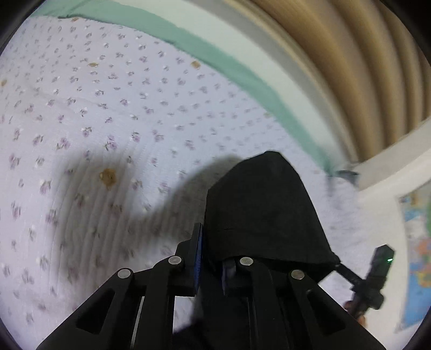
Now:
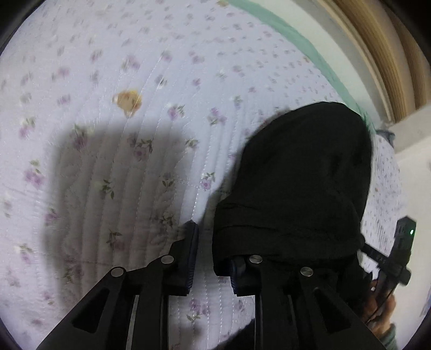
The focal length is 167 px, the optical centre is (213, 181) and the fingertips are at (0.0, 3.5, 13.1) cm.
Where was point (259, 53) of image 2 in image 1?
[217, 117]
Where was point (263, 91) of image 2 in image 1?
[207, 161]
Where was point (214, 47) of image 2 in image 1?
[176, 119]
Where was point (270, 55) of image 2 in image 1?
[229, 117]
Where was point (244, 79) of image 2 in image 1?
[193, 152]
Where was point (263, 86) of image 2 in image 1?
[209, 155]
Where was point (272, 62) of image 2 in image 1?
[228, 125]
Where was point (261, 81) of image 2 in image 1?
[208, 151]
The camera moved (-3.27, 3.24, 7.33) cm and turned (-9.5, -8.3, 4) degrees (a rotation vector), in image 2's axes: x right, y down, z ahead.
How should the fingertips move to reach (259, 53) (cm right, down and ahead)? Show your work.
In image 1: (217, 117)
Lens distortion: too large to triangulate
Estimated depth ≈ 18.5 cm
Right of the camera ≈ 6.7 cm
Down from the camera ≈ -18.9 cm
Offset = (right, down, depth) − fingertips = (6.7, -18.9, 18.5) − (0.0, 3.5, 13.1) = (6.7, -22.4, 5.4) cm
If I closed now, would that point be between the fingertips? no
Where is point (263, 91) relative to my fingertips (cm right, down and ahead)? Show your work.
In image 1: (207, 161)
Lens distortion: too large to triangulate
Estimated depth ≈ 17.0 cm
Right of the camera ≈ 5.9 cm
Down from the camera ≈ -10.7 cm
Offset = (right, down, depth) − fingertips = (5.9, -10.7, 17.0) − (0.0, 3.5, 13.1) = (5.9, -14.2, 3.9) cm
If I closed now, would that point be between the fingertips? no
